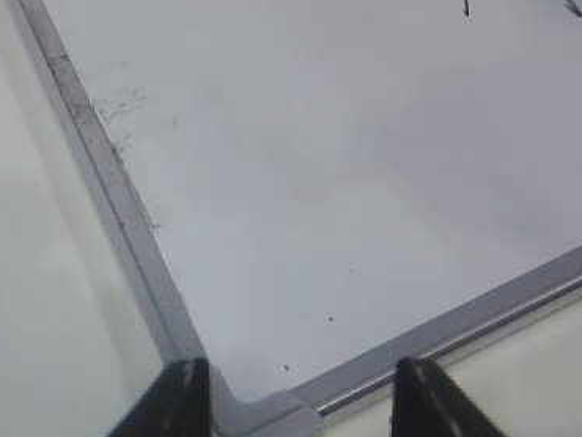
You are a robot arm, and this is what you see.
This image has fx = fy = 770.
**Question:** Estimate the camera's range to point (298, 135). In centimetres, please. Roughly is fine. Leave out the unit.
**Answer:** 37

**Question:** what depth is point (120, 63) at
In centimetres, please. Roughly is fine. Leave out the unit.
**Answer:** 40

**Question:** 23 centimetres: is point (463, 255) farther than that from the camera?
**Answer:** Yes.

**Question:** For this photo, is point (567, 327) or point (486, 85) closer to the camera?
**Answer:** point (567, 327)

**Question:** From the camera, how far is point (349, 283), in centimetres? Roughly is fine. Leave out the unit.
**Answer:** 33

